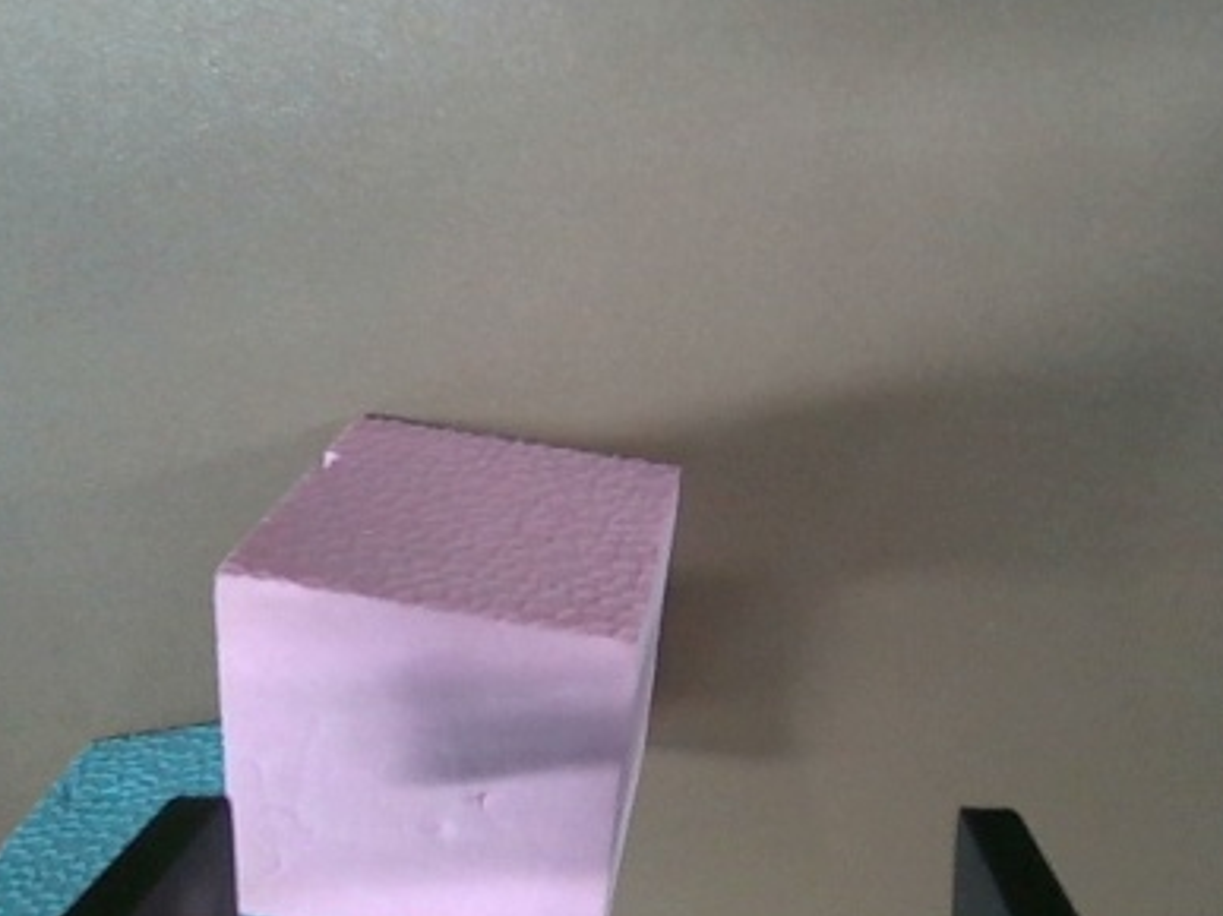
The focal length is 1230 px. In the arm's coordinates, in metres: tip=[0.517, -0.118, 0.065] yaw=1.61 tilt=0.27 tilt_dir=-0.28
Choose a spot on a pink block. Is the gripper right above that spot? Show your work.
Pink block: at (434, 617)
Going straight down, the gripper lands at: (609, 807)
Error right in the picture: about -0.023 m
Error up in the picture: about 0.031 m
Picture right, in the arm's axes = (cos(yaw), sin(yaw)) = (cos(1.61), sin(1.61)) = (-0.039, 0.999)
Picture up, in the arm's axes = (-sin(yaw), cos(yaw)) = (-0.999, -0.039)
Move = error right * picture right + error up * picture up = -0.023 * (-0.039, 0.999) + 0.031 * (-0.999, -0.039) = (-0.030, -0.024) m
New position = tip + move = (0.517, -0.118) + (-0.030, -0.024) = (0.487, -0.142) m
Length of the move = sqrt((-0.030)^2 + (-0.024)^2) = 0.038 m
Lined up (within 0.02 m)? 0.038 >= 0.02, so no
